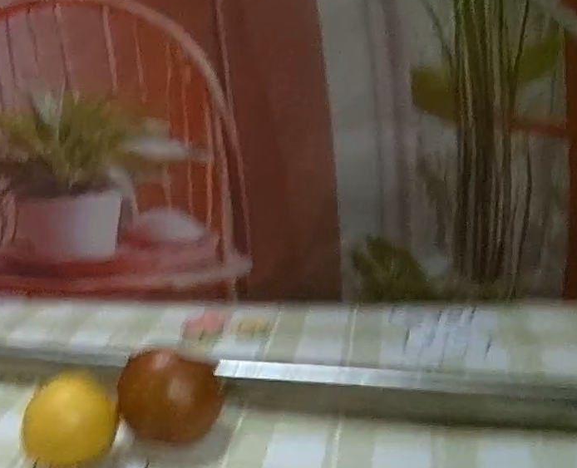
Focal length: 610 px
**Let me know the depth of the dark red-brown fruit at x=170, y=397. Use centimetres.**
35.4

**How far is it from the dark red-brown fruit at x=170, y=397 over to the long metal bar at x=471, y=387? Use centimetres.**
19.1

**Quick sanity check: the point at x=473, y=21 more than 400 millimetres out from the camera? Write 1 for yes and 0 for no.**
1

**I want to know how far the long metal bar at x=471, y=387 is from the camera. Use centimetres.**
38.0

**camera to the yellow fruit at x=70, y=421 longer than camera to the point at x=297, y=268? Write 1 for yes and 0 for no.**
0

